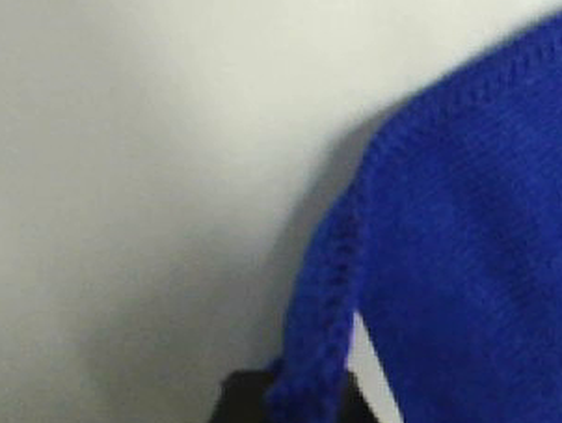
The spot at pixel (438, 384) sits 137 millimeters from the camera.
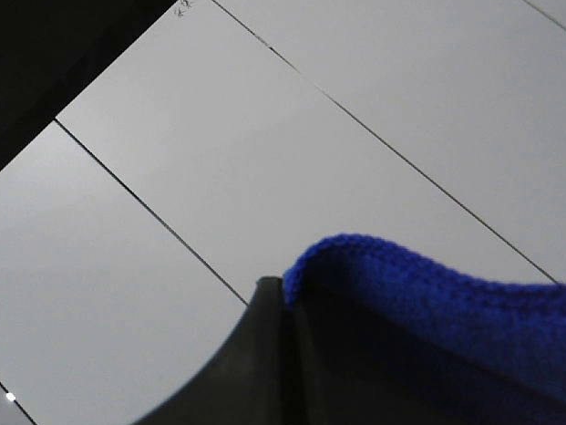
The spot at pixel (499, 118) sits 857 millimeters from the camera.
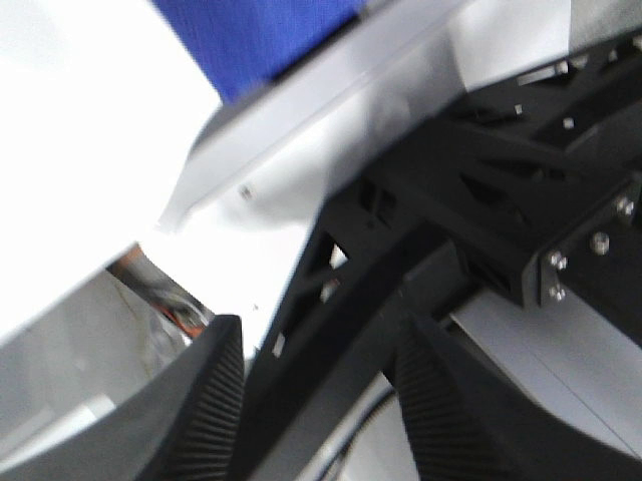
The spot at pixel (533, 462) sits 62 millimeters from the camera.
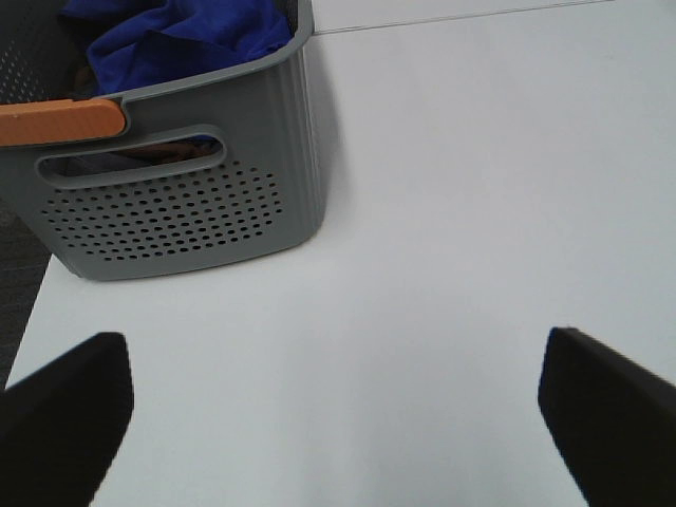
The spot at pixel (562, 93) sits 573 millimeters from the camera.
